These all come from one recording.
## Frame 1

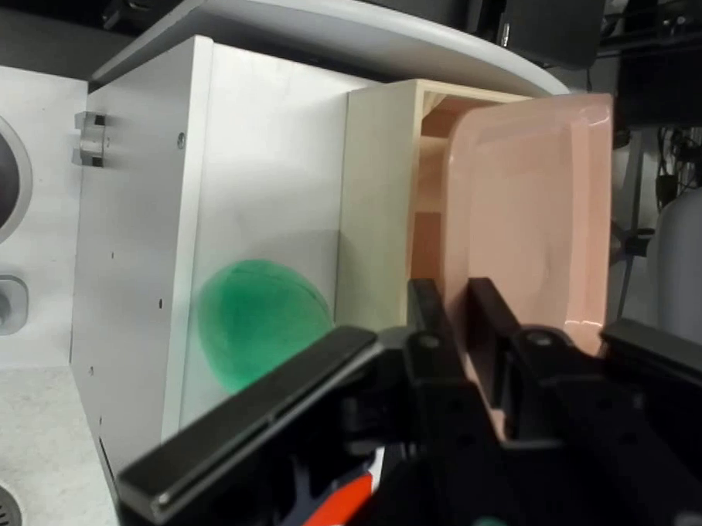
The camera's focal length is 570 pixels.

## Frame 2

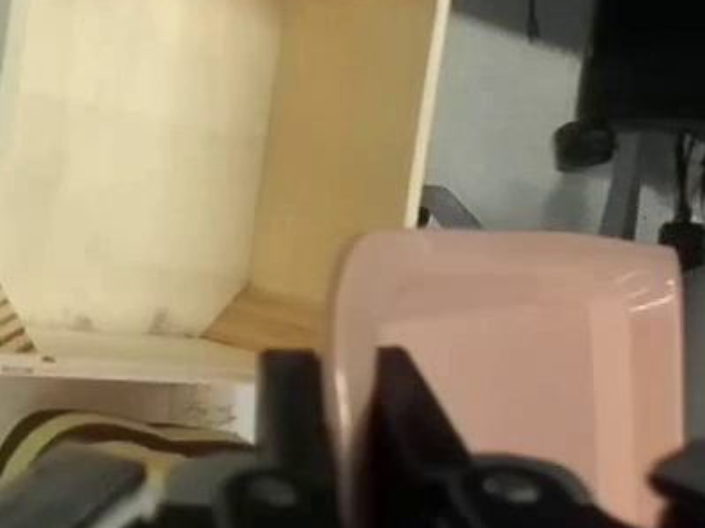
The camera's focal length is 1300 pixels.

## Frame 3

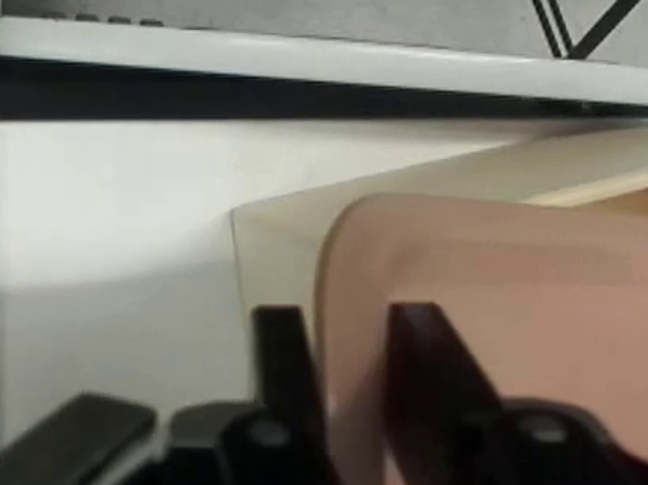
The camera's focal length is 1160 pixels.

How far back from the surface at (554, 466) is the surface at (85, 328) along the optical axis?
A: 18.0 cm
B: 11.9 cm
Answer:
A
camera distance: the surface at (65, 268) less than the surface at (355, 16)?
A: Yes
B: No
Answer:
A
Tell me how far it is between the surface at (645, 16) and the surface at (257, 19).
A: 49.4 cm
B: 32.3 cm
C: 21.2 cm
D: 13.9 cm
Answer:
A
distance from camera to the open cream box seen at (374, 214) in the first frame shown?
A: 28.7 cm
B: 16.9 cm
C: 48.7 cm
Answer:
A
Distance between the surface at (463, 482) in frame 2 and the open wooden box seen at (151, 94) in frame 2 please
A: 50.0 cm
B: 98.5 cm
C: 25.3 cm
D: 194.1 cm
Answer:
C
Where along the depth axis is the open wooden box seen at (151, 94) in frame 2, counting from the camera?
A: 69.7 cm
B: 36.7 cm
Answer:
B
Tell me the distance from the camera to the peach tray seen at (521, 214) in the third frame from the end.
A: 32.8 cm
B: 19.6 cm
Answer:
B
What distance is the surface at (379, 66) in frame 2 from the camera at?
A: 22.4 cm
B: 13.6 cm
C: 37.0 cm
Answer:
C
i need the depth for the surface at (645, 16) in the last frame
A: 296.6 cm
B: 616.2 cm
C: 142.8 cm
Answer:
C
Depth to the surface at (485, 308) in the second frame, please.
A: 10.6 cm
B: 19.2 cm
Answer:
B
